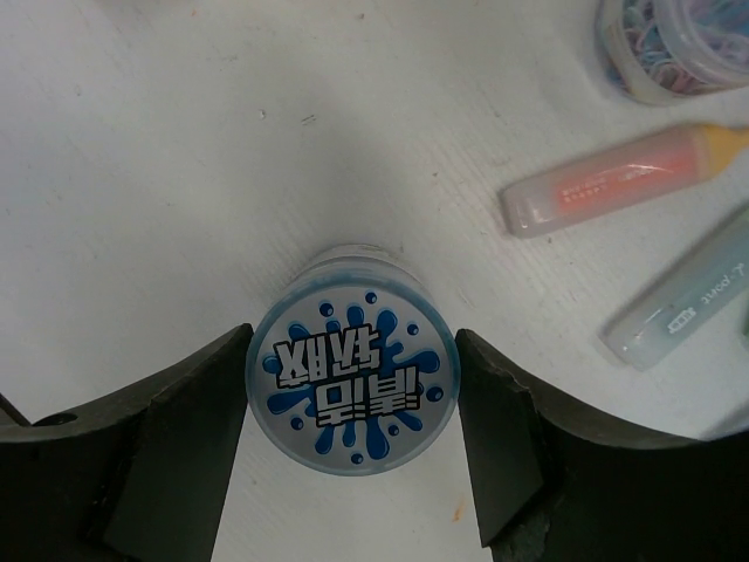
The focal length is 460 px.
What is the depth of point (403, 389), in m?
0.133
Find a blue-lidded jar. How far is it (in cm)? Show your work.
Location: (355, 368)
Edges: (279, 301), (433, 440)
Size in pixels = sqrt((433 - 279)**2 + (440 - 301)**2) = 207 px
Physical size ~ 6.1 cm
Distance = focal length * physical size / size in pixels = 460 * 6.1 / 207 = 13.6 cm
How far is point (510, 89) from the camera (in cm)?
18.4
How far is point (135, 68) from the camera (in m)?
0.188
